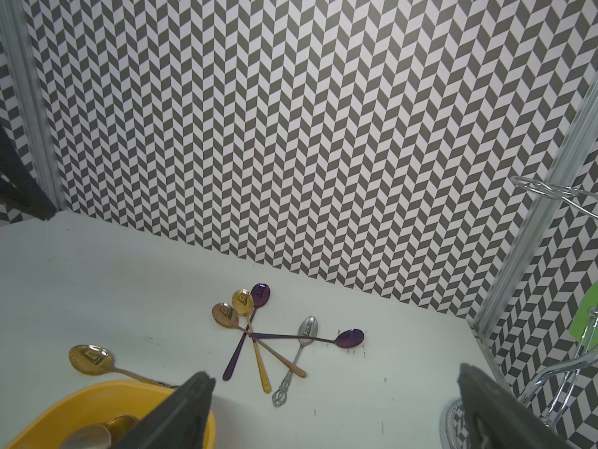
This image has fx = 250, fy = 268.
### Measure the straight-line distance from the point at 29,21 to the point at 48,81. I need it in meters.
0.104

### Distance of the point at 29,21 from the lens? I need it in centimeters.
60.2

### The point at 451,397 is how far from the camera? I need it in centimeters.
40.4

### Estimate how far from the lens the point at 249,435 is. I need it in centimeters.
31.3

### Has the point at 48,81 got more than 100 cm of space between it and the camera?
no

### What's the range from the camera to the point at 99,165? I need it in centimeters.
69.0

